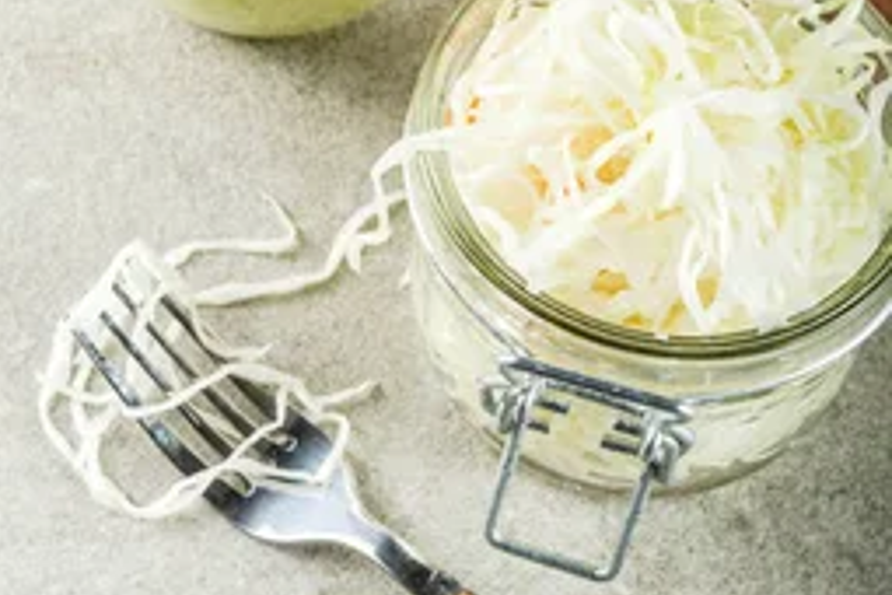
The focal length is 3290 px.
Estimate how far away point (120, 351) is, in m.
0.677
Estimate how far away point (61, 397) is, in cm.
68.5
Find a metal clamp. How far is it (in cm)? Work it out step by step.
Pixel: (620, 435)
Edge pixels: (494, 376), (645, 502)
Apparent span = √((645 - 494)² + (502 - 376)²) = 197 px
Real span ≈ 3.7 cm
Depth = focal length × real span / apparent span = 3290 × 3.7 / 197 = 61.8 cm
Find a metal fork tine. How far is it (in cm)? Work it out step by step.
Pixel: (197, 372)
Edge pixels: (117, 281), (264, 432)
Apparent span = √((264 - 117)² + (432 - 281)²) = 211 px
Real span ≈ 4.3 cm
Depth = focal length × real span / apparent span = 3290 × 4.3 / 211 = 67.0 cm
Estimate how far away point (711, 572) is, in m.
0.663
